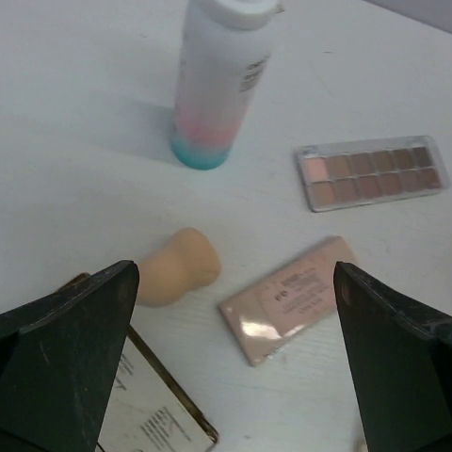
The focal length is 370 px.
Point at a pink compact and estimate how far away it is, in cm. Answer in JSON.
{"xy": [291, 298], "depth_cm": 25.1}
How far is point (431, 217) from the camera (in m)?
0.313
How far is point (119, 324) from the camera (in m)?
0.131
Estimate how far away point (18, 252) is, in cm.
22.7
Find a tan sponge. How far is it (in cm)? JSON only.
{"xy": [177, 268], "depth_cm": 21.8}
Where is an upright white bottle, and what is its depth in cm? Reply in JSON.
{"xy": [221, 85], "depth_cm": 18.4}
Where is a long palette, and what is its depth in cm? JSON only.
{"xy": [372, 171], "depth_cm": 30.5}
